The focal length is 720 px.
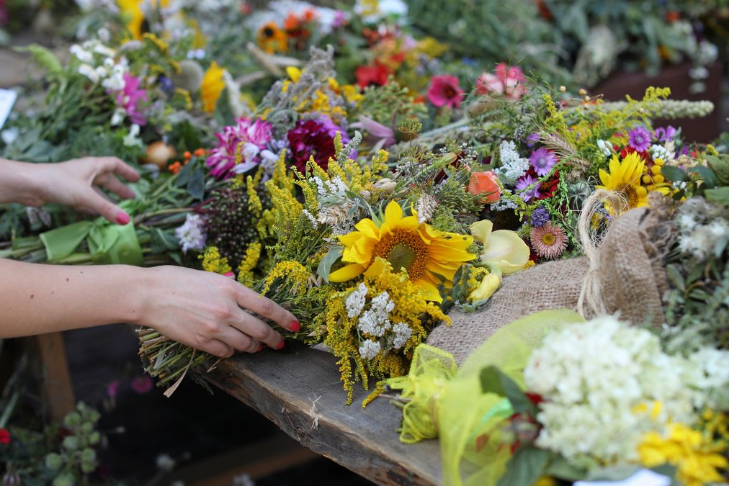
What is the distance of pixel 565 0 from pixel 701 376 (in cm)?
241

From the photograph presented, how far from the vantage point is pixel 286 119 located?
1499 millimetres

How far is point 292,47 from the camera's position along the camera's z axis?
227cm

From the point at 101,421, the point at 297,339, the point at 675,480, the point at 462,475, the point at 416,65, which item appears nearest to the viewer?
the point at 675,480

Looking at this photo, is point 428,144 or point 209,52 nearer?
point 428,144

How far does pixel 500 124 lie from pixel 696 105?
37 cm

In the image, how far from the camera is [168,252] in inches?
61.3

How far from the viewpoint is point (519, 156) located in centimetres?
125

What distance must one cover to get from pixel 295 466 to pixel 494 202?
163cm

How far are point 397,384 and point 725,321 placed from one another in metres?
0.44

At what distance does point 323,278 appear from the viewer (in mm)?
1121

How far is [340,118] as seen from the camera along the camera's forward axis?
149 cm

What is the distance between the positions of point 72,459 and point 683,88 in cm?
245

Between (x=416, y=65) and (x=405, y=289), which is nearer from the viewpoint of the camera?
(x=405, y=289)

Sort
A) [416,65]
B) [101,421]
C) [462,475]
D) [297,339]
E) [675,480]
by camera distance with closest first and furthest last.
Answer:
[675,480], [462,475], [297,339], [416,65], [101,421]

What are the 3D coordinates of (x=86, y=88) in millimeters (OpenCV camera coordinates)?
(-694, -388, 1830)

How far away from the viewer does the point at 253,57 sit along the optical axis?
2152 mm

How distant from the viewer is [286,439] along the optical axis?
2.33 metres

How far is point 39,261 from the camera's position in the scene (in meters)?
1.56

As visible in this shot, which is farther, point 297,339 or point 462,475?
point 297,339

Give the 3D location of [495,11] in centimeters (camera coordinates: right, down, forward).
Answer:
(50, -88, 269)

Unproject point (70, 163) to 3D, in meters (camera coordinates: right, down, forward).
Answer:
(-0.61, -0.17, 1.54)

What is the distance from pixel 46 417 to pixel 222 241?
962 millimetres
